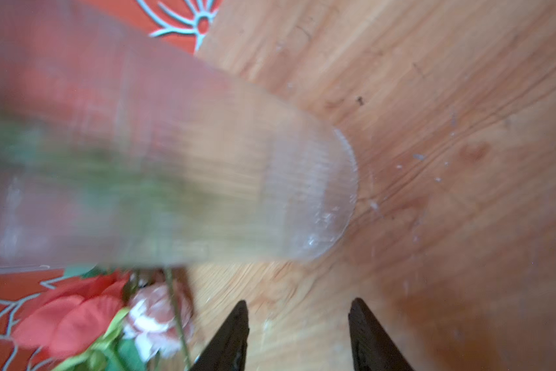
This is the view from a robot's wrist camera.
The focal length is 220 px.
If someone wants the gripper to back off from the red rose near (66,317), which way, right or left, should they move it in the camera's view?
Right.

Should someone push the red rose near (66,317) leftward, as the camera sees it, to bring it within the gripper's reach?
No.

